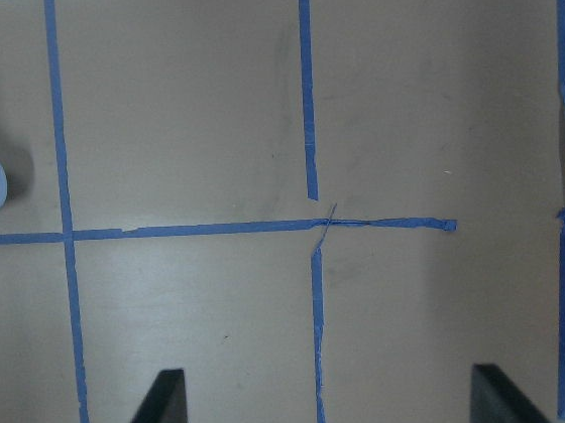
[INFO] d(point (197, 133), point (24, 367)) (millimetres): 298
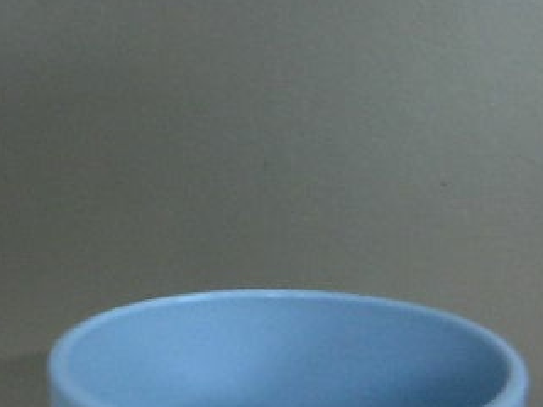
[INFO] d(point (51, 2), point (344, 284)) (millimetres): 110
